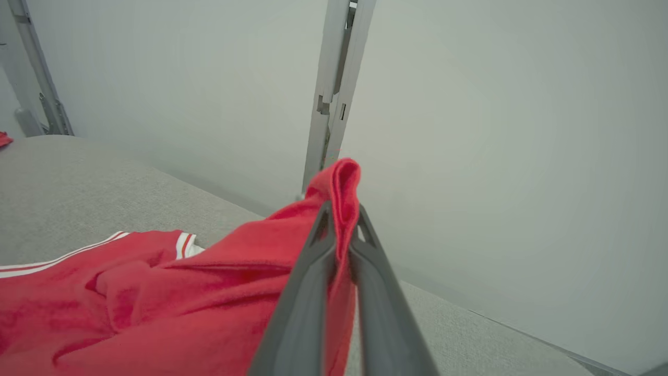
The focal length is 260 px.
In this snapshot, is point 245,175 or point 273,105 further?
point 245,175

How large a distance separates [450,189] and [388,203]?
0.138 metres

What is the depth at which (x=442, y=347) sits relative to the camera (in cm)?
30.4

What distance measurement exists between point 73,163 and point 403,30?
59.9cm

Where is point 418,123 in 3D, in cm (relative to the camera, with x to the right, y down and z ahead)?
(16.5, -12.2, 49.9)

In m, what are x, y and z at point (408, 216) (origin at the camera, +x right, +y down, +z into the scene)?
(0.175, 0.069, 0.603)

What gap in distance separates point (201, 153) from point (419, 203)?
61.2 cm

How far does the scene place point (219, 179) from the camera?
0.771m

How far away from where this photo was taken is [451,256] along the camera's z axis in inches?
24.12

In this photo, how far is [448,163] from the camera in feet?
1.688

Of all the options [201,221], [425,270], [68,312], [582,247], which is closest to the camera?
[68,312]

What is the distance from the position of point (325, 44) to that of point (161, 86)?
1.585ft

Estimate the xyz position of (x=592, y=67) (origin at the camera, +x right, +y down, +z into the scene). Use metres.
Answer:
(0.389, -0.180, 0.370)

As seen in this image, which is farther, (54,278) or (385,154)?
(385,154)

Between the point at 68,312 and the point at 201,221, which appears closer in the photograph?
the point at 68,312

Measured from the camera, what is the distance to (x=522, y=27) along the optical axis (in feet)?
1.246

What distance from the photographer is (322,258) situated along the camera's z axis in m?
0.077

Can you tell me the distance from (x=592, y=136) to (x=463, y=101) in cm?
21.3

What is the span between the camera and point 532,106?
0.422 m

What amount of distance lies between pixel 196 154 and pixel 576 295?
101.5 centimetres

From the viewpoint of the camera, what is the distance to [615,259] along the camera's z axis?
484mm

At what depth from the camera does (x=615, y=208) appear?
44.5 cm

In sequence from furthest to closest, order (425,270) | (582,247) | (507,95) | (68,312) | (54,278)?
1. (425,270)
2. (582,247)
3. (507,95)
4. (54,278)
5. (68,312)
